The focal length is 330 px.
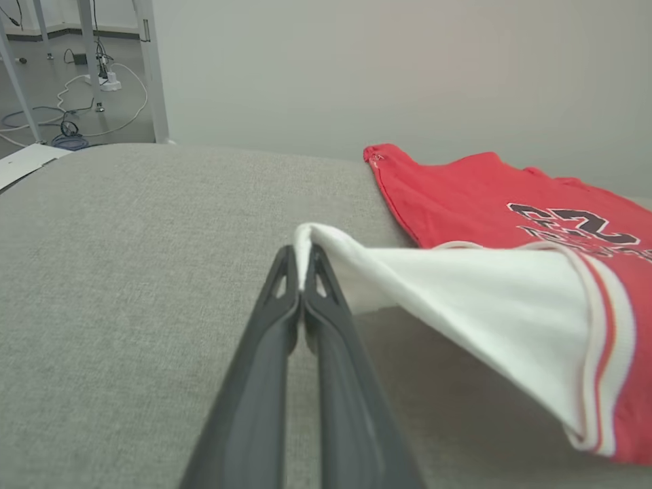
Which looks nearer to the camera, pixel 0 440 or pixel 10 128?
pixel 0 440

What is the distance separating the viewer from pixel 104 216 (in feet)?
0.835

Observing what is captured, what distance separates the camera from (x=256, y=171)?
34.4 centimetres

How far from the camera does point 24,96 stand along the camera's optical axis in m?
0.912

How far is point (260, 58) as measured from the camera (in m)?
0.538

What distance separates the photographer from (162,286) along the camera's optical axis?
0.207 m

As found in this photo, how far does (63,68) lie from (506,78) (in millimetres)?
2233

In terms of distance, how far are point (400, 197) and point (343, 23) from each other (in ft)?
1.191

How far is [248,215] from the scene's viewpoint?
0.907ft

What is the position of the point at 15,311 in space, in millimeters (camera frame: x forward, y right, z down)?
(177, -188, 41)

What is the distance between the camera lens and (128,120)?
4.146 feet

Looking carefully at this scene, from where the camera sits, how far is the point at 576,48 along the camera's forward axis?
1.778 ft

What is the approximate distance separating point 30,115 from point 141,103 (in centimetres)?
52.7

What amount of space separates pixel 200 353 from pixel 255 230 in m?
0.111

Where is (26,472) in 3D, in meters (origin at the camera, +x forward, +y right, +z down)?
(0.126, -0.129, 0.100)

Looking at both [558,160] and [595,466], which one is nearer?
[595,466]

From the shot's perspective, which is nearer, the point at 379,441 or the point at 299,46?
the point at 379,441

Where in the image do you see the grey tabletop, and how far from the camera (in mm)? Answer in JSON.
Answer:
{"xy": [56, 305], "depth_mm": 185}
